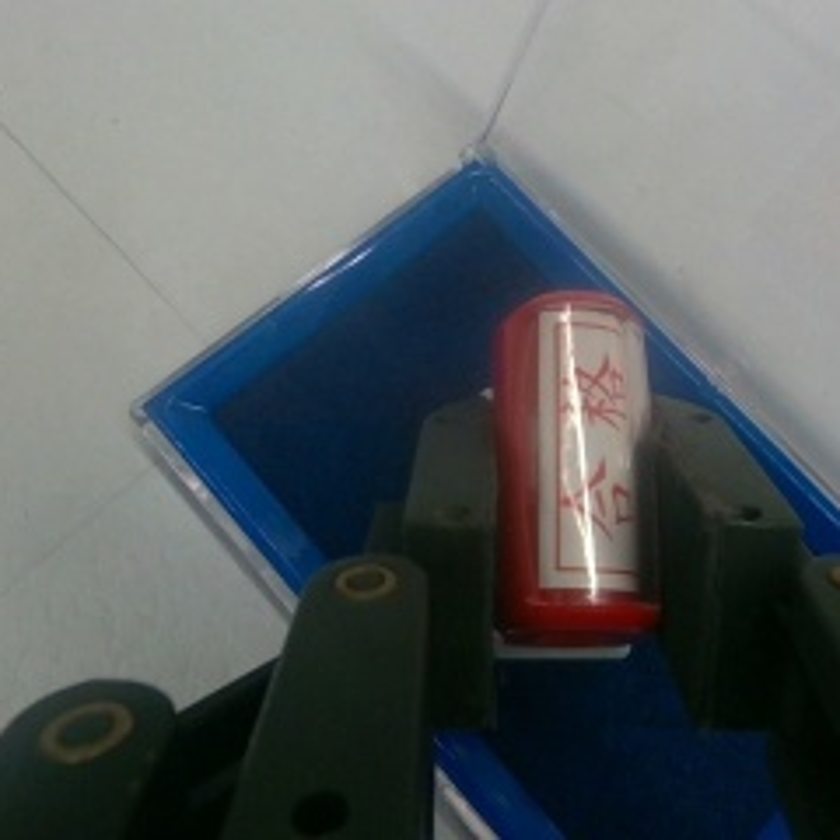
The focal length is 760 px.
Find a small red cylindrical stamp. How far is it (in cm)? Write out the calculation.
Location: (575, 568)
Edge pixels: (572, 292), (578, 645)
Apparent size = √((578 - 572)² + (645 - 292)²) = 353 px
Actual size ≈ 4.5 cm
Distance from the camera = focal length · actual size / apparent size = 760 · 4.5 / 353 = 9.7 cm
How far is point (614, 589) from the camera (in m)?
0.088
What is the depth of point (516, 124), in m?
0.178
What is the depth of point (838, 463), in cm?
16.2
